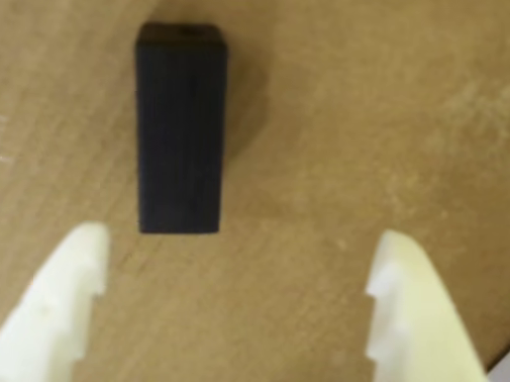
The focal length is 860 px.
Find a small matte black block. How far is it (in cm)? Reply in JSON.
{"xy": [182, 126], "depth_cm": 17.0}
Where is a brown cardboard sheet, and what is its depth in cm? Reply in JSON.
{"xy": [388, 49], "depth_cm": 19.3}
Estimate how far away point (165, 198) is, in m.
0.175
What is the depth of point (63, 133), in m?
0.191
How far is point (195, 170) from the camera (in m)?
0.173
